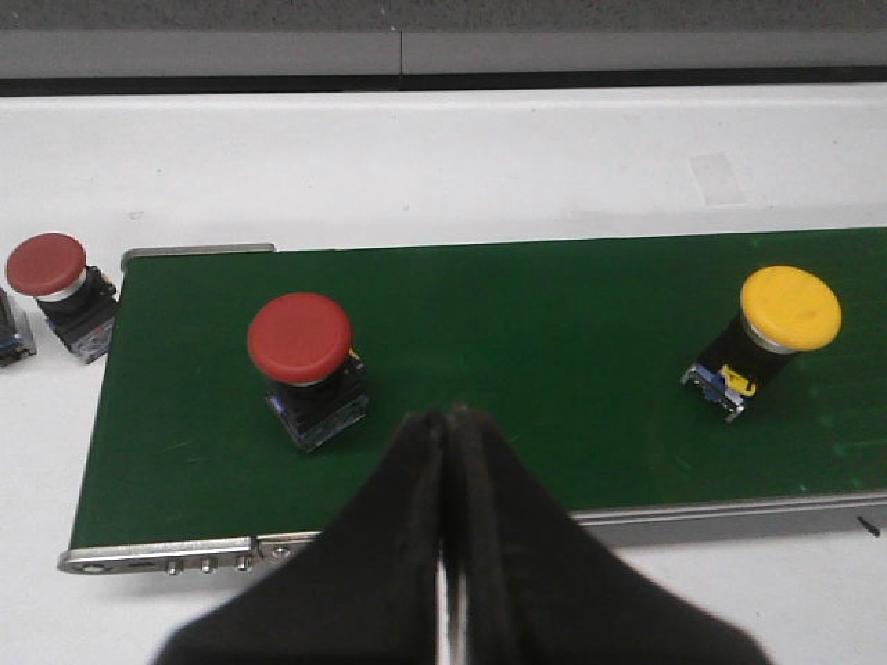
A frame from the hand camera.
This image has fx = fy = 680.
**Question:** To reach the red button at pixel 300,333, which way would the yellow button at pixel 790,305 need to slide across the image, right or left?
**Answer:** Left

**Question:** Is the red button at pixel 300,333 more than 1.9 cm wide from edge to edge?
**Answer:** Yes

